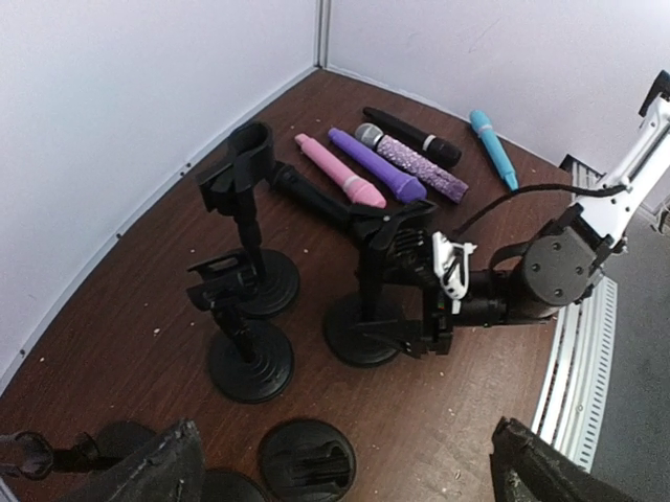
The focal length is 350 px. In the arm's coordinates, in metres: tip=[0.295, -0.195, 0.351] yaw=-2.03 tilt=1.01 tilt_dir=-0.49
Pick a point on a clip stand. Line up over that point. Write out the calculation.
Clip stand: pixel (226, 183)
Going straight down, the gripper lands at: (329, 462)
Error right in the picture ≈ -0.099 m
Error up in the picture ≈ 0.205 m
Picture right, in the arm's axes = (cos(yaw), sin(yaw)) = (cos(-2.03), sin(-2.03)) = (-0.443, -0.896)
Picture up, in the arm's axes = (-sin(yaw), cos(yaw)) = (0.896, -0.443)
Move = error right · picture right + error up · picture up = -0.099 · (-0.443, -0.896) + 0.205 · (0.896, -0.443) = (0.228, -0.002) m
New position = tip + move = (0.295, -0.195) + (0.228, -0.002) = (0.523, -0.197) m
Length of the move = √(0.228² + (-0.002)²) = 0.228 m
Lined up to begin with (within 0.02 m)? 0.228 ≥ 0.02, so no
